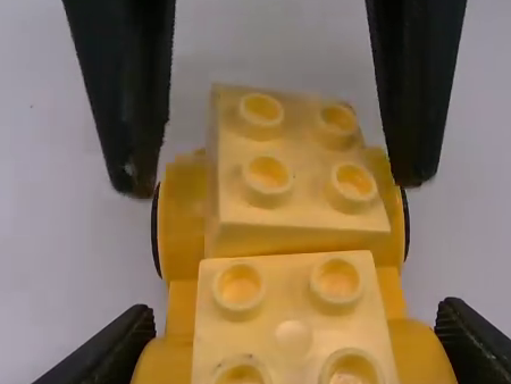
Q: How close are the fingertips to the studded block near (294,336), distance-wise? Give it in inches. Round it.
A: 1
